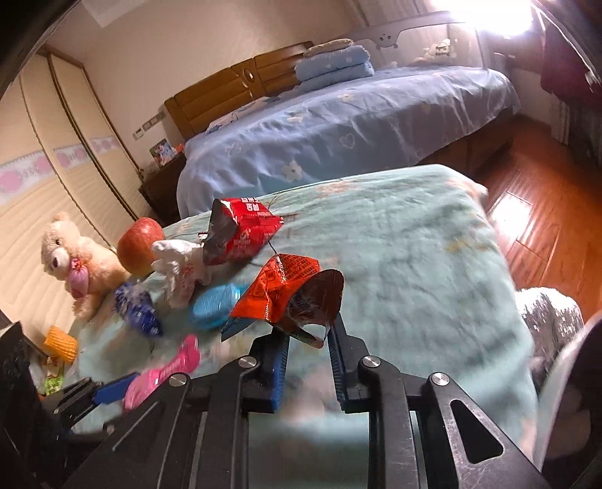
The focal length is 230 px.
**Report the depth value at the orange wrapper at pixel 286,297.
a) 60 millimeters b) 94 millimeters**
b)

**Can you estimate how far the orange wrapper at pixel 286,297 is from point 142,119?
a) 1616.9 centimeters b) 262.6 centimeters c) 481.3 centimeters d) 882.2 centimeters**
b)

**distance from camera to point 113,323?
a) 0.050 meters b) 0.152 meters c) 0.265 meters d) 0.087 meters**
c)

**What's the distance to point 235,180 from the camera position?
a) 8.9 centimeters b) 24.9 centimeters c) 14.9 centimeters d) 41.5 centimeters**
d)

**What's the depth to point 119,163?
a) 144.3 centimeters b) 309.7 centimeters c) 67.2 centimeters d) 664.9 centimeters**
a)

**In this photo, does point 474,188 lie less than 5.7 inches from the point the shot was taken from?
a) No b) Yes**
a)

